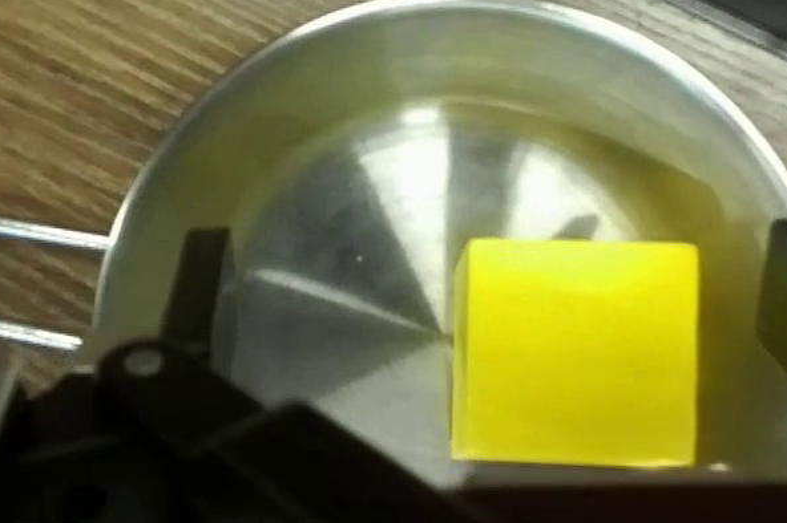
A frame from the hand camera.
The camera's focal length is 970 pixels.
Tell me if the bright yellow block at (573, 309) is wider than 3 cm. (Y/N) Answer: Y.
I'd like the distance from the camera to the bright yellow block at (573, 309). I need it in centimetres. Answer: 17.1
